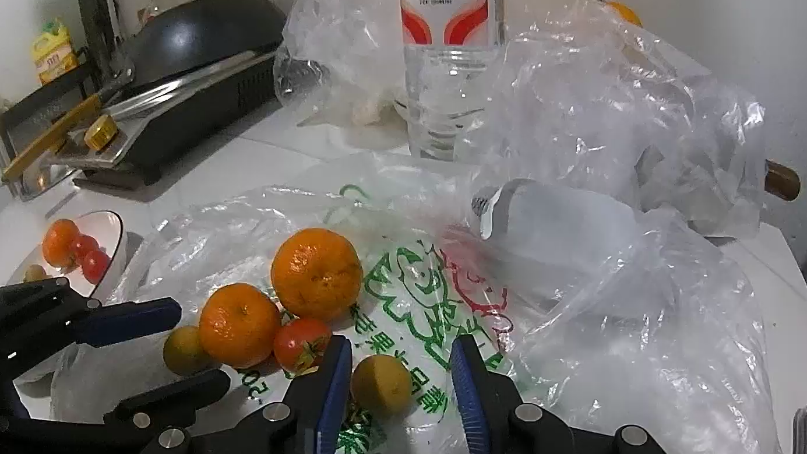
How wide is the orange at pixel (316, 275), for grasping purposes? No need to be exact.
Just about 4 cm.
